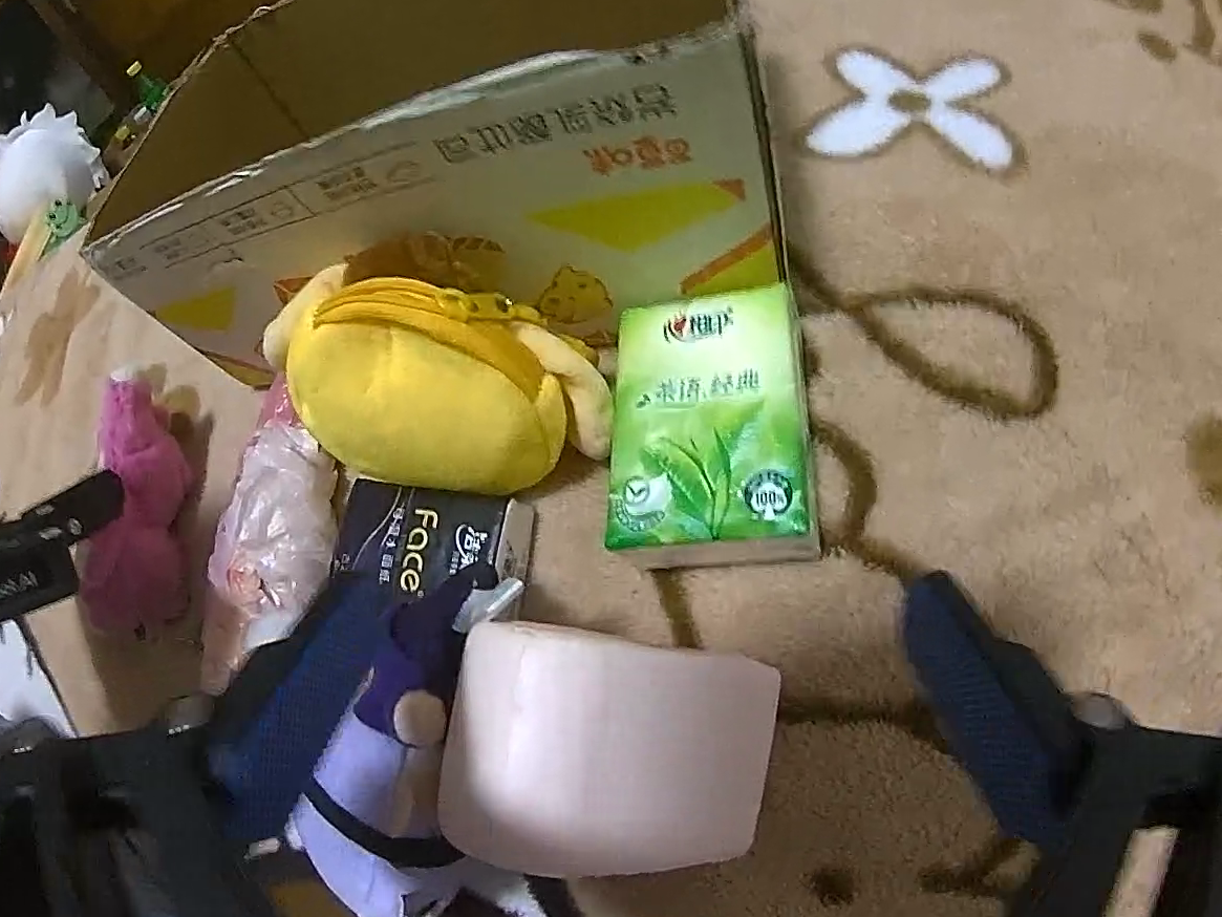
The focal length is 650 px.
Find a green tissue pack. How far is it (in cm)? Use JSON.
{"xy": [707, 431], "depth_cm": 16.5}
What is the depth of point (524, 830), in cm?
10.0
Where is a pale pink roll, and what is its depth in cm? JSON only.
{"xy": [609, 755], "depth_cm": 10.9}
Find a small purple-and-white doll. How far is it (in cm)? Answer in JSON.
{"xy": [392, 745], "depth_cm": 12.3}
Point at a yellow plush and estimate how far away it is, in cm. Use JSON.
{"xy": [425, 401], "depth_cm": 16.7}
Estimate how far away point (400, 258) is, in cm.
16.9
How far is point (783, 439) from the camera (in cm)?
15.9
